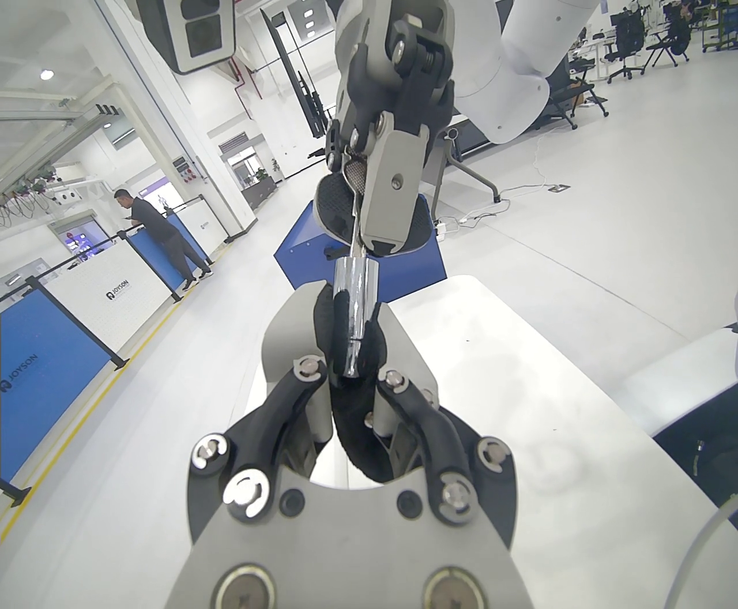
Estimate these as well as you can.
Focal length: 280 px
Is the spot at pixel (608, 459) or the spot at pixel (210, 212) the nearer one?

spot at pixel (608, 459)

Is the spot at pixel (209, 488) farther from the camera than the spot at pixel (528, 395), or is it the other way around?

spot at pixel (528, 395)

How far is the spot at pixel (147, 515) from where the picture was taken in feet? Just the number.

4.0

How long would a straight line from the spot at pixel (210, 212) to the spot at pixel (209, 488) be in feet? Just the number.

21.3

